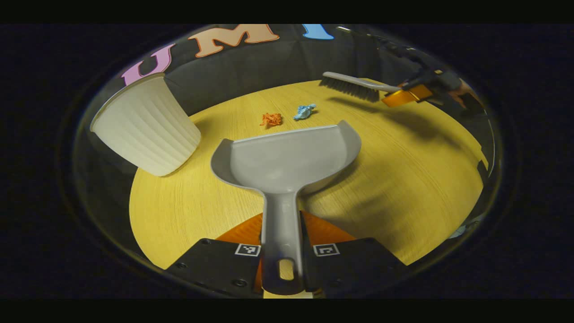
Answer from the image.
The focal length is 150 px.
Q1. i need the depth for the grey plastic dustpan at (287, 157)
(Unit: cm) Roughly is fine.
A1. 21 centimeters

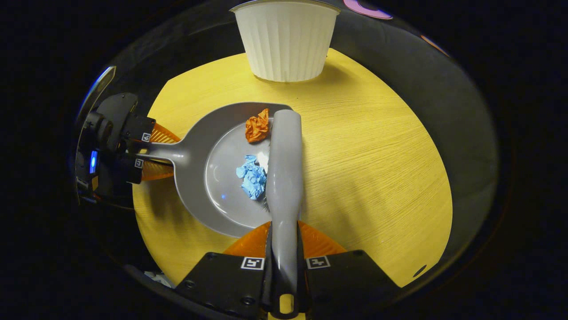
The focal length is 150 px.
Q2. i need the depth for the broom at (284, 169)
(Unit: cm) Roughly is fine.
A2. 12 centimeters

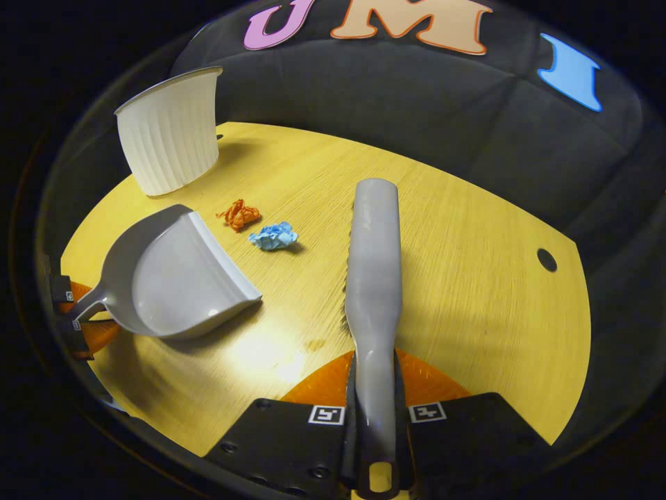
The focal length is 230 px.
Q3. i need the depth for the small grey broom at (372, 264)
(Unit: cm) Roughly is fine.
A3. 12 centimeters

